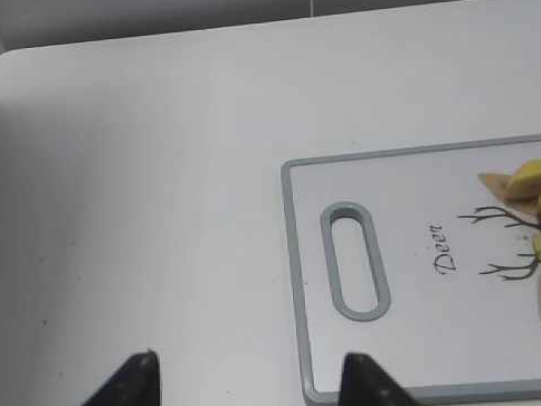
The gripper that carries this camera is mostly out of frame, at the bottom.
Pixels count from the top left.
Euclidean distance to the board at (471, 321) from fingertips: 28.6 centimetres
